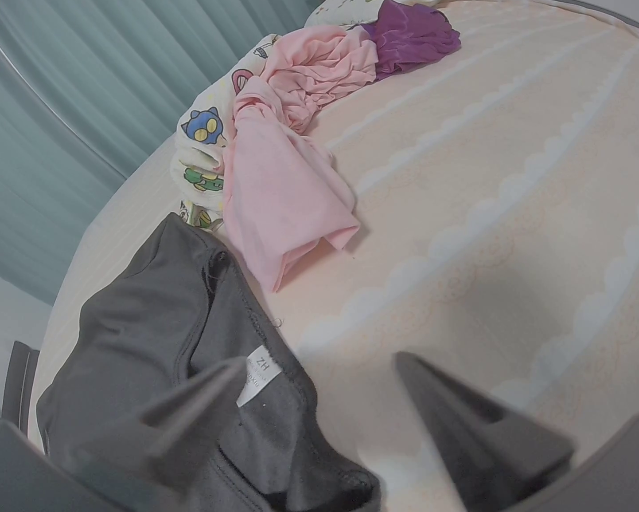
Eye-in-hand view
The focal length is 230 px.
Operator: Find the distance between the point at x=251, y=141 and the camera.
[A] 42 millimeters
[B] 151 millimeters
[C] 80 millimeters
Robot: B
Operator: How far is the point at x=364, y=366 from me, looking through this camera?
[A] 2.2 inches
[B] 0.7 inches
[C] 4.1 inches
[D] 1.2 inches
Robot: C
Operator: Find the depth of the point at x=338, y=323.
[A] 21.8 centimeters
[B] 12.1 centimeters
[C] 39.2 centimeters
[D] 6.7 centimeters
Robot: B
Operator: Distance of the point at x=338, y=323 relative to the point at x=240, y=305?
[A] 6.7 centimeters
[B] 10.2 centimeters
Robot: A
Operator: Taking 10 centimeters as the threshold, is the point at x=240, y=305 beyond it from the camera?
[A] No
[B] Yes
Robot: B
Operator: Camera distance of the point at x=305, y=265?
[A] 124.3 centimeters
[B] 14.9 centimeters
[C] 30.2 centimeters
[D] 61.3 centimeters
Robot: B
